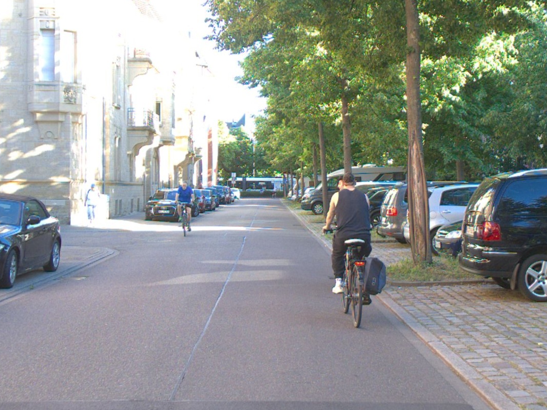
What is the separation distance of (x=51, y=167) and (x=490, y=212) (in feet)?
80.3

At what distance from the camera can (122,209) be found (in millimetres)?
42438

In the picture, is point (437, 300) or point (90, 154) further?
point (90, 154)

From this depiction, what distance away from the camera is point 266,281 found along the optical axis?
14.0 meters

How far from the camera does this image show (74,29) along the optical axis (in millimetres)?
32829

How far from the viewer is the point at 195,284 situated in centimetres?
1346

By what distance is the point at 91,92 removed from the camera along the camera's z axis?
3600cm

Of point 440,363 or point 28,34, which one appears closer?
point 440,363

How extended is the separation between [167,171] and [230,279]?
50608 millimetres

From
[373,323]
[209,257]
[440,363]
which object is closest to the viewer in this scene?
[440,363]

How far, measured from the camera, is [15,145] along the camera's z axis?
108 ft

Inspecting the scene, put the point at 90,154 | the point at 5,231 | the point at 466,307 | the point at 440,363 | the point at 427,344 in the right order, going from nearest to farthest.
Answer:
the point at 440,363, the point at 427,344, the point at 466,307, the point at 5,231, the point at 90,154

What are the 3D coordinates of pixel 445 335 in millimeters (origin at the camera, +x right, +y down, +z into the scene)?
(1823, 1326, 8781)

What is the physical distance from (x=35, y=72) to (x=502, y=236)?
82.2 ft

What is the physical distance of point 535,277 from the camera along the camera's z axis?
37.2 feet

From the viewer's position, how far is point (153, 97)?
53473 millimetres

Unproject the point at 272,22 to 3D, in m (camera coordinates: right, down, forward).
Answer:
(-0.01, -2.93, 13.78)

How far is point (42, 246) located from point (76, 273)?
1.25 metres

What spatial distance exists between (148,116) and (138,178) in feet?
20.7

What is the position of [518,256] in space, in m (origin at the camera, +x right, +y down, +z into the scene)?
(3.36, 0.67, 11.25)

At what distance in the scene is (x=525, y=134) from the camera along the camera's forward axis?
24.5 meters

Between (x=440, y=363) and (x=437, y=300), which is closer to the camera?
(x=440, y=363)

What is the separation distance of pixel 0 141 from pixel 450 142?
60.4ft
